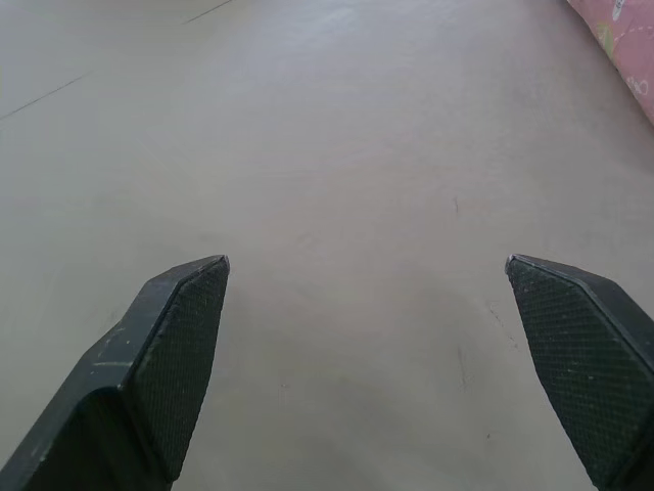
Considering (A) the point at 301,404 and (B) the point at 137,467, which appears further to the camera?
(A) the point at 301,404

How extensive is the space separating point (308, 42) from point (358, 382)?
0.177 metres

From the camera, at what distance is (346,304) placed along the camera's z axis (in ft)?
0.422

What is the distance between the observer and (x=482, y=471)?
98mm

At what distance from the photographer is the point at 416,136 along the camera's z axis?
0.170 meters

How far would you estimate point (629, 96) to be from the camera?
0.573 ft

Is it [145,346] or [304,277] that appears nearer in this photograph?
[145,346]

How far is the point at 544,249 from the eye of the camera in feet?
0.446

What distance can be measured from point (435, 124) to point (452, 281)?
77mm

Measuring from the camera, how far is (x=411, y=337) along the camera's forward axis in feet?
0.397

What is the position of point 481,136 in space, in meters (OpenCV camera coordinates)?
(0.065, -0.046, 0.168)

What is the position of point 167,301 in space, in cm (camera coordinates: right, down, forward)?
(-2.7, 0.9, 6.9)

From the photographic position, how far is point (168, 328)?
0.066 metres

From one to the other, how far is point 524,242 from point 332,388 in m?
0.082

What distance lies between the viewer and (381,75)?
7.57 inches

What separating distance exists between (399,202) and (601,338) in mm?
93

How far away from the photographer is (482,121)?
17.2 cm

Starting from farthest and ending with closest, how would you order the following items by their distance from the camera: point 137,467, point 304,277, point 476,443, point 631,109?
point 631,109 > point 304,277 > point 476,443 > point 137,467

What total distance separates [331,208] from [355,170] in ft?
0.069

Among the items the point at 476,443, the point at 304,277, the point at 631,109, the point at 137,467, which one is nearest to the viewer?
the point at 137,467

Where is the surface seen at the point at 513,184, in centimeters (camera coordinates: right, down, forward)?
(7.1, -2.4, 15.3)

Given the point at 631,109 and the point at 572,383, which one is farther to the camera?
the point at 631,109
